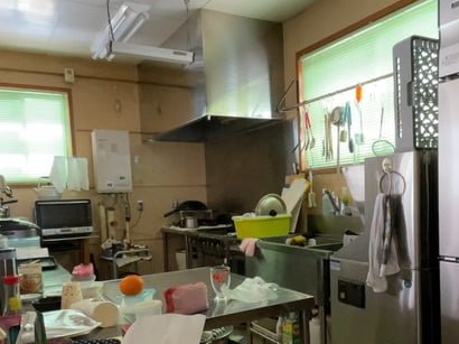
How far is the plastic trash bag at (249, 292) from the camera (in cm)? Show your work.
Opposite edges: (228, 291), (278, 290)
True span: about 18.7 cm
Span in pixels = sqrt((278 - 228)^2 + (291 - 290)^2) = 50 px
Focal length: about 430 px
Distance = focal length * true span / span in pixels = 430 * 18.7 / 50 = 160.8 cm
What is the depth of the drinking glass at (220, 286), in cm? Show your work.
Opposite edges: (218, 266), (223, 301)
True span: about 15.2 cm
Span in pixels = sqrt((223 - 218)^2 + (301 - 266)^2) = 35 px
Distance = focal length * true span / span in pixels = 430 * 15.2 / 35 = 186.7 cm
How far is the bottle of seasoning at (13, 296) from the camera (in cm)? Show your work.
Opposite edges: (11, 273), (12, 315)
True span: about 12.4 cm
Span in pixels = sqrt((12 - 11)^2 + (315 - 273)^2) = 42 px
Distance = focal length * true span / span in pixels = 430 * 12.4 / 42 = 127.0 cm
